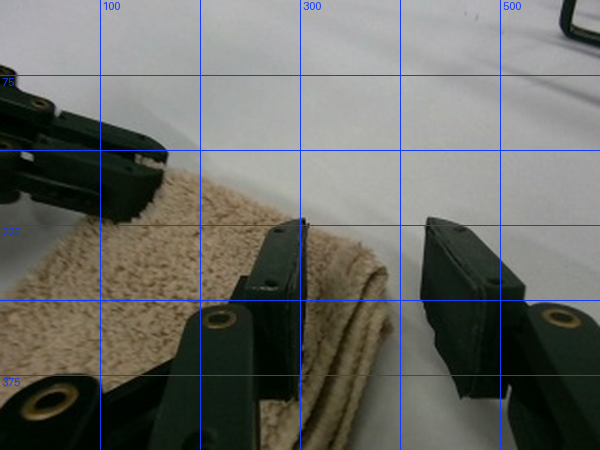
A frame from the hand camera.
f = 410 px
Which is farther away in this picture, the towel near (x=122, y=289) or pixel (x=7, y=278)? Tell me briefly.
Pixel (x=7, y=278) is the more distant one.
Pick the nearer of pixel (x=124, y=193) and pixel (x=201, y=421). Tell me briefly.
Pixel (x=201, y=421) is closest.
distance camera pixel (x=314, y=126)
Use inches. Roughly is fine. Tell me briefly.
The depth is 7 in.
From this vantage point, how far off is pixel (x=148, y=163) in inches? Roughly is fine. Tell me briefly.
The camera is 6 in from pixel (x=148, y=163).
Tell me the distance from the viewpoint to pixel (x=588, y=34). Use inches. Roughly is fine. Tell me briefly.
6 in.
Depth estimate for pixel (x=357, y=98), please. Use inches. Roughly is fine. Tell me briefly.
Its depth is about 7 in.
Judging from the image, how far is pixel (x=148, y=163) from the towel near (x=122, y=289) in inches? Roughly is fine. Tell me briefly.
Around 2 in.
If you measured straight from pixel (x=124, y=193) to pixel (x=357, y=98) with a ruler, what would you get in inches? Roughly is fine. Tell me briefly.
My estimate is 4 in.
